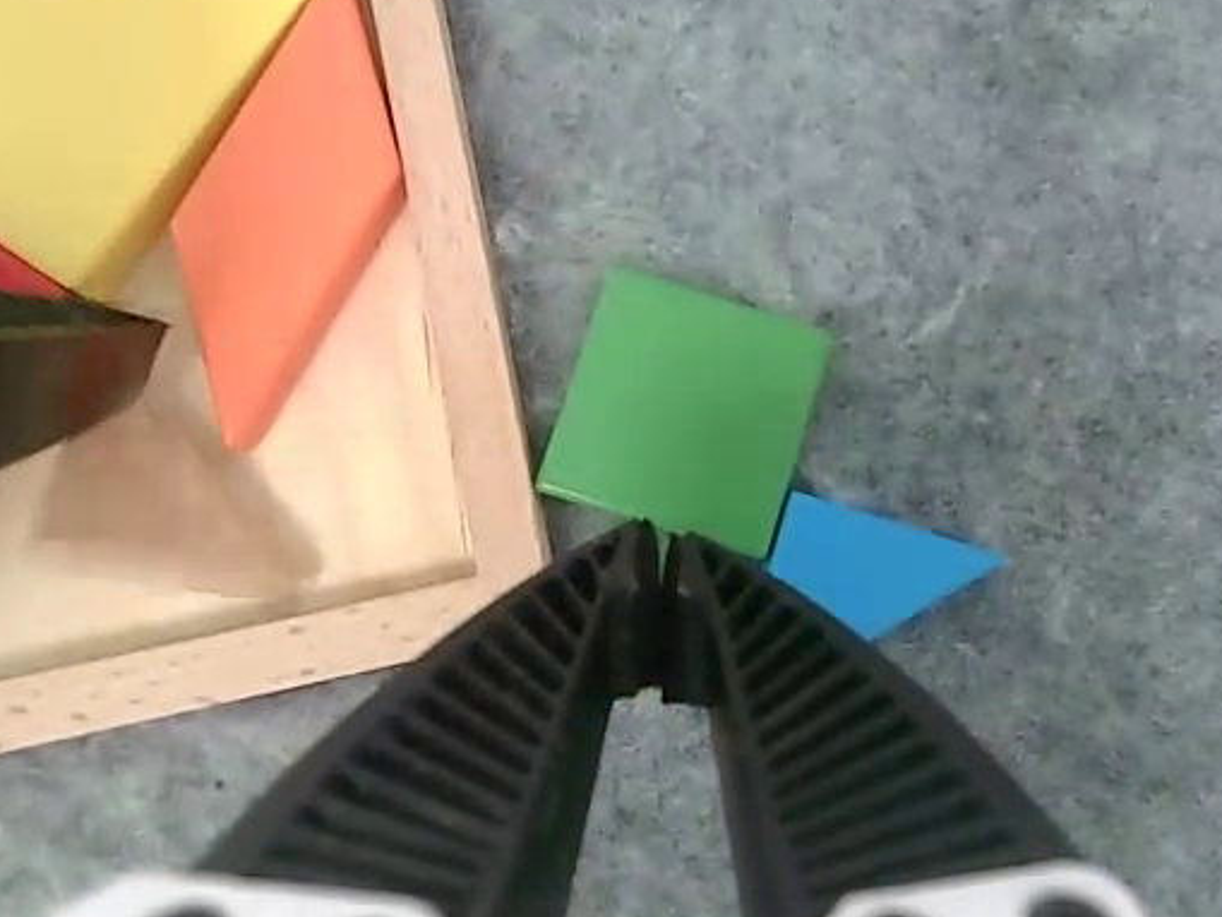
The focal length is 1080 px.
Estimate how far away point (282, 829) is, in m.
0.079
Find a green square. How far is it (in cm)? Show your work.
Location: (680, 433)
Edge pixels: (574, 376), (798, 447)
Size in pixels = √((798 - 574)² + (447 - 376)²) = 235 px
Actual size ≈ 3.5 cm
Distance = focal length × actual size / size in pixels = 1080 × 3.5 / 235 = 16.1 cm
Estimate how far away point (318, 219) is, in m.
0.162
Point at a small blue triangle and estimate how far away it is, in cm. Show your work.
Location: (867, 567)
Edge pixels: (776, 545), (945, 599)
Size in pixels = √((945 - 776)² + (599 - 545)²) = 177 px
Actual size ≈ 2.6 cm
Distance = focal length × actual size / size in pixels = 1080 × 2.6 / 177 = 15.9 cm
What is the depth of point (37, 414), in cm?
13.2
